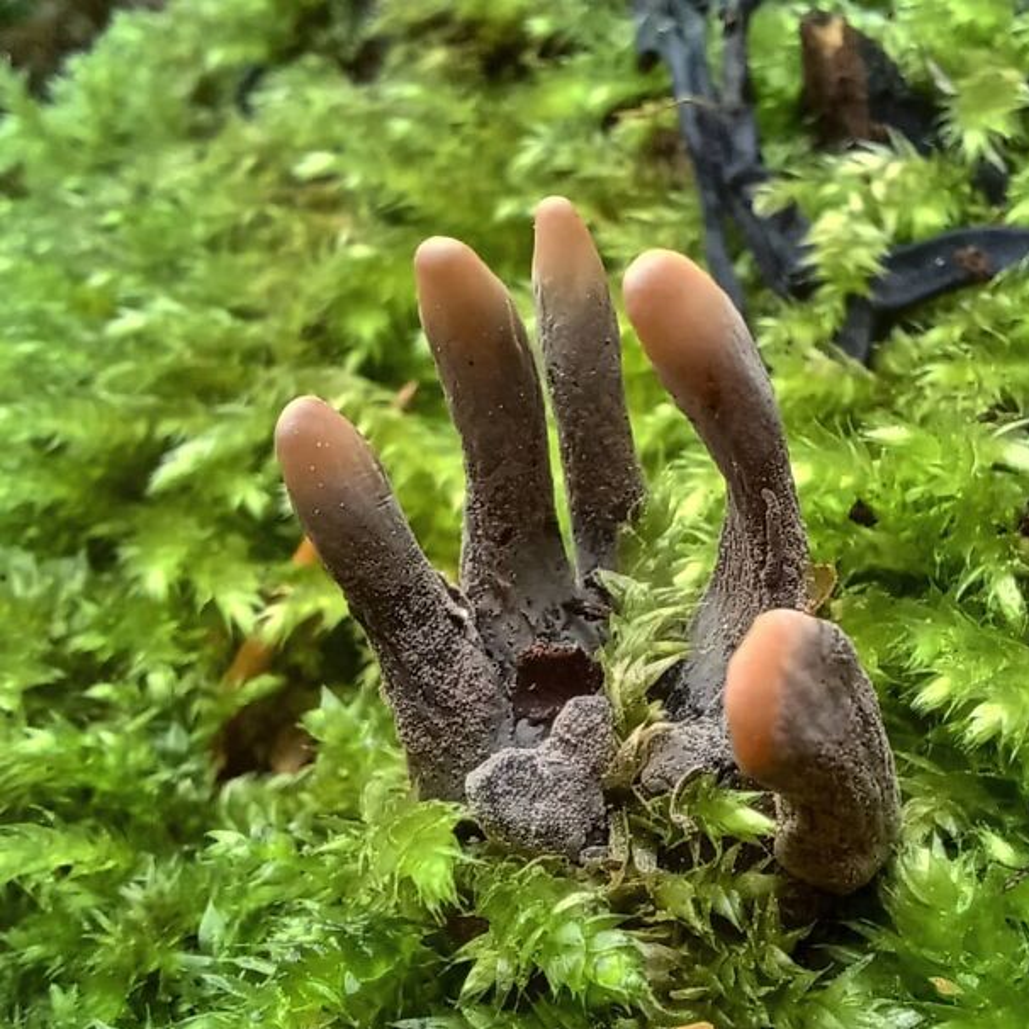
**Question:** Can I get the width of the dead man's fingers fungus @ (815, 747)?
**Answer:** approx. 0.8 centimeters

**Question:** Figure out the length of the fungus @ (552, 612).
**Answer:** approx. 5.0 centimeters

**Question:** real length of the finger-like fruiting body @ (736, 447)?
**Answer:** approx. 2.8 centimeters

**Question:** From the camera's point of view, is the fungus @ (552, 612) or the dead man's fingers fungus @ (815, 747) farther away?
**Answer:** the fungus

